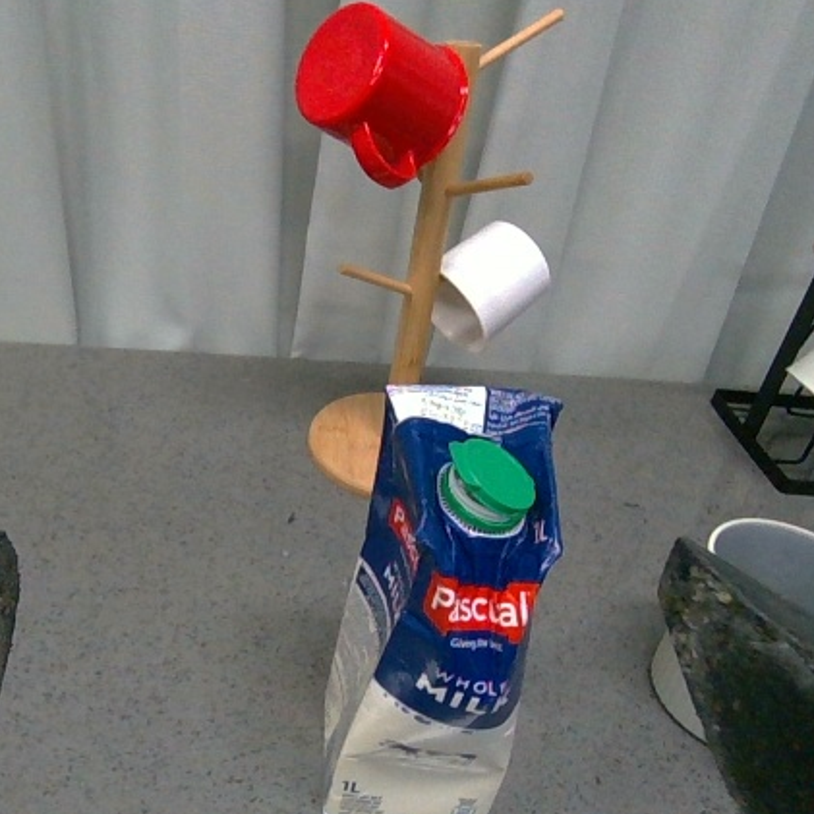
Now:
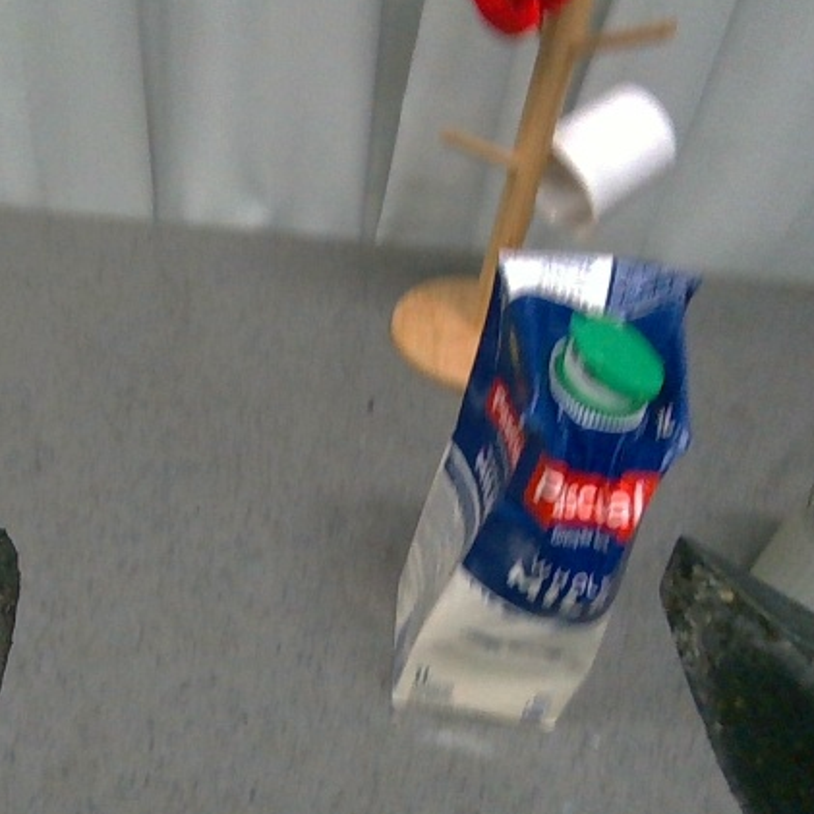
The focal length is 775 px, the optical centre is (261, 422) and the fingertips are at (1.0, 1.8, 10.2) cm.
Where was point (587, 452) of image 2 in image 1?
[475, 565]
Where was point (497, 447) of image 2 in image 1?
[401, 561]
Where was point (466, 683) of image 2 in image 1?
[393, 794]
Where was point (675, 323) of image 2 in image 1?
[543, 443]
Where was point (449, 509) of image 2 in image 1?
[364, 621]
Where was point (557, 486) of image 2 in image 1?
[450, 599]
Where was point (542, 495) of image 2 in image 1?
[438, 608]
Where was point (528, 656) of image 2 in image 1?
[446, 763]
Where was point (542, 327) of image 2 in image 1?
[427, 451]
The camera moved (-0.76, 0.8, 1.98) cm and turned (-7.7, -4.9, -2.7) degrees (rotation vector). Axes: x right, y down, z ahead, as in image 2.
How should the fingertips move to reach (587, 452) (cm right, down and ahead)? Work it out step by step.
In image 1: (475, 565)
Lens distortion: small
Corrected for the turn = (475, 565) rotated by (7.7, 4.9, 2.7) degrees = (539, 473)
Disparity in x = 539 − 587 = -48 px
Pixels from centre = 539 − 261 = 278 px
Depth = (focal length × move right − pixels from centre × move ahead) ÷ disparity = (775 × (-0.76) − 278 × 1.98) ÷ (-48) = (-589 − 550.44) ÷ (-48) = -1139.44 ÷ (-48) = 23.7 cm
Right of the camera = (x − centre x) × depth ÷ focal length = (587 − 261) × 23.7 ÷ 775 = 10.0 cm
Down from the camera = (y − centre y) × depth ÷ focal length = (452 − 422) × 23.7 ÷ 775 = 0.9 cm
Offset = (right, down, depth) − fingertips = (10.0, 0.9, 23.7) − (1.0, 1.8, 10.2) = (9.0, -0.9, 13.5) cm
Between the fingers? no
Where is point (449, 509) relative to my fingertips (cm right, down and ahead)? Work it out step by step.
In image 1: (364, 621)
Lens distortion: small
Corrected for the turn = (364, 621) rotated by (7.7, 4.9, 2.7) degrees = (422, 521)
Disparity in x = 422 − 449 = -27 px
Pixels from centre = 422 − 261 = 161 px
Depth = (focal length × move right − pixels from centre × move ahead) ÷ disparity = (775 × (-0.76) − 161 × 1.98) ÷ (-27) = (-589 − 318.78) ÷ (-27) = -907.78 ÷ (-27) = 33.6 cm
Right of the camera = (x − centre x) × depth ÷ focal length = (449 − 261) × 33.6 ÷ 775 = 8.2 cm
Down from the camera = (y − centre y) × depth ÷ focal length = (509 − 422) × 33.6 ÷ 775 = 3.8 cm
Offset = (right, down, depth) − fingertips = (8.2, 3.8, 33.6) − (1.0, 1.8, 10.2) = (7.2, 2.0, 23.4) cm
Between the fingers? no
